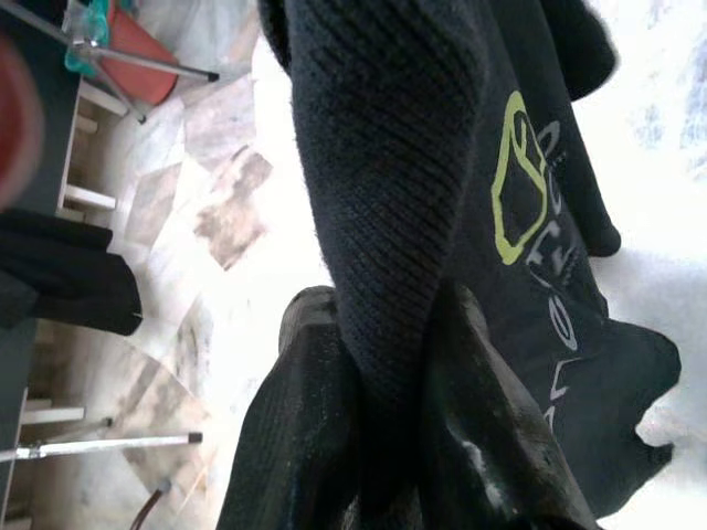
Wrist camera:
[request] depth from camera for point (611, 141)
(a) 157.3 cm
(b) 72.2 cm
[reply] (b)
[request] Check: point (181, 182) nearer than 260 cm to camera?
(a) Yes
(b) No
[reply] (a)
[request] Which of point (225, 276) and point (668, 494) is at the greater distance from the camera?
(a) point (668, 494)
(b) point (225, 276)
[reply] (b)
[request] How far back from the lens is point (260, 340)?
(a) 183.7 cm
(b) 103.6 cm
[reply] (b)
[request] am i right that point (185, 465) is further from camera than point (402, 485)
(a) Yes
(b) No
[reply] (a)
